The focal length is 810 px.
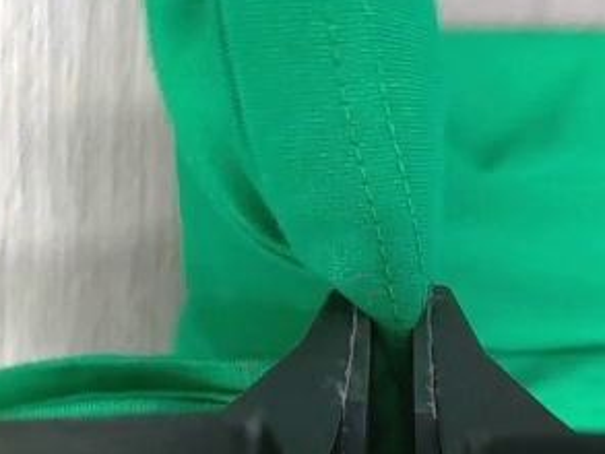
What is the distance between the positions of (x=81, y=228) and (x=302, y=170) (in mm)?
143

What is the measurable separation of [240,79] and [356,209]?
28 mm

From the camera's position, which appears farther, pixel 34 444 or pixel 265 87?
pixel 265 87

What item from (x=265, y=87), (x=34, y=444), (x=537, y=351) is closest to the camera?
(x=34, y=444)

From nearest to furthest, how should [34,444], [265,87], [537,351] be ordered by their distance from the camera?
[34,444]
[265,87]
[537,351]

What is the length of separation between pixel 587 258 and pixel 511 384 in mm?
195

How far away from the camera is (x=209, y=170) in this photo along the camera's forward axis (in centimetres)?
14.4

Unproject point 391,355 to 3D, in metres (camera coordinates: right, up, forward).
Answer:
(0.013, -0.019, 0.117)

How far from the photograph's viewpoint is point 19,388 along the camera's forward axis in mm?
164

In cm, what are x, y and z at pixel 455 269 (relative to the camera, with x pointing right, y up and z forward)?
(5.2, -1.4, 27.3)

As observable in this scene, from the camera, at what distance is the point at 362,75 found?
5.04 inches

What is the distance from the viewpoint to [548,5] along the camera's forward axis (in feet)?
0.853

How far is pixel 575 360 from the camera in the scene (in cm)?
28.3

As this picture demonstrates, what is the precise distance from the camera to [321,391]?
9.3cm

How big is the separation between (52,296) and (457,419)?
19.6cm

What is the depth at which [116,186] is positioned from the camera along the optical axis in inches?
9.90

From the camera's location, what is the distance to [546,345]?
28.1 centimetres

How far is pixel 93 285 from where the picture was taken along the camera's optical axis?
0.848 feet

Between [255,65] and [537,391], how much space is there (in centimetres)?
19.9

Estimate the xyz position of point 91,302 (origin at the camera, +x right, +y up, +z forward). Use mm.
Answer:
(-64, -23, 260)

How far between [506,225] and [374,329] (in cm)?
16.2

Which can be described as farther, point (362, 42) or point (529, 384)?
point (529, 384)
